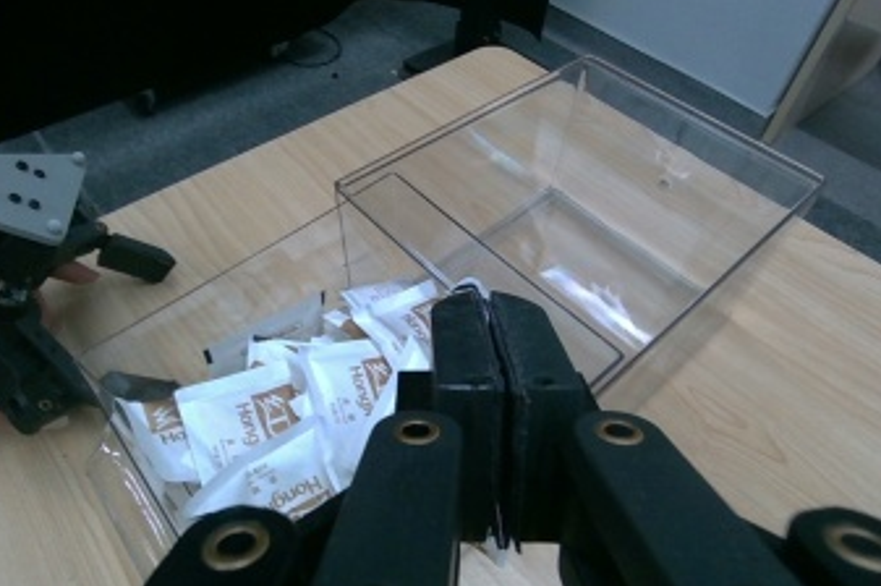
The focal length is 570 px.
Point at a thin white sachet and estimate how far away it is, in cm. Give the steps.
Pixel: (239, 409)
Opposite edges: (189, 436), (300, 405)
Size in pixels = √((300 − 189)² + (436 − 405)²) = 115 px
Real size ≈ 4.7 cm
Distance = focal length × real size / size in pixels = 570 × 4.7 / 115 = 23.3 cm
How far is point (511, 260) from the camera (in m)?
0.390
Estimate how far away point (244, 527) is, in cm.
5.8
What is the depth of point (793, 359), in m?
0.346
